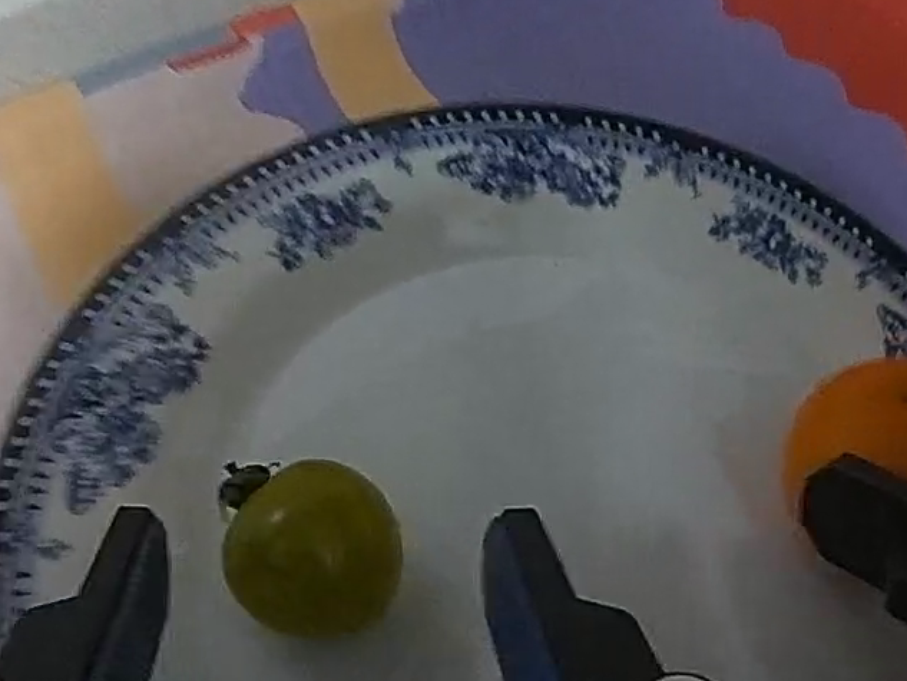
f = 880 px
Q: Would you say the green fruit at (314, 545) is wider than 5.1 centimetres? Yes or no?
A: no
Q: Depth to the blue-and-white plate at (479, 251), please. Roughly is fine.
A: 19 centimetres
